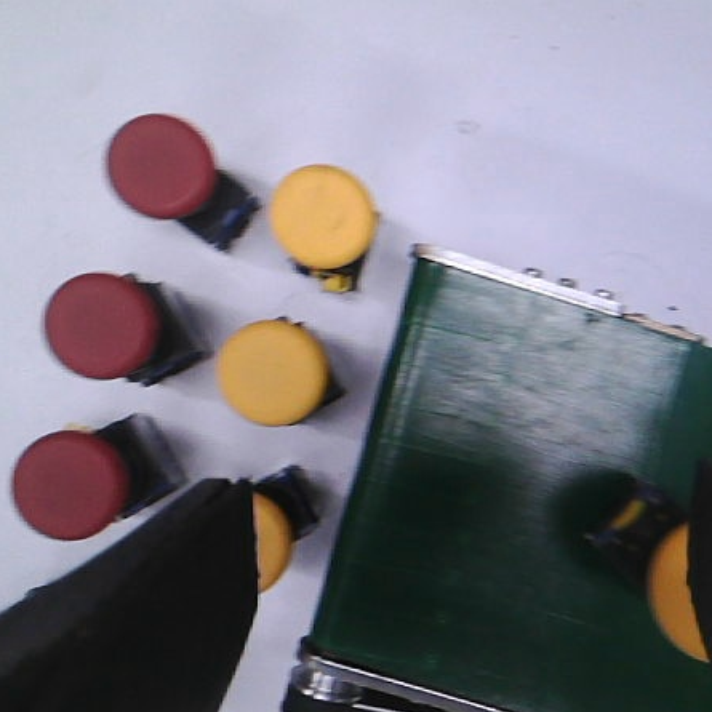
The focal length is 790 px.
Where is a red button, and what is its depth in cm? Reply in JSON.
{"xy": [162, 172], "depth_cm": 27.7}
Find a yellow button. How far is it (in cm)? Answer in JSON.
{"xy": [322, 213], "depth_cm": 28.1}
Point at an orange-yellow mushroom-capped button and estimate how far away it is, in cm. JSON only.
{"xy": [671, 604], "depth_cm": 24.5}
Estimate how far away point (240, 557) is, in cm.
10.9
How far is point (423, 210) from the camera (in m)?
0.358
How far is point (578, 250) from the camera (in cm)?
36.3
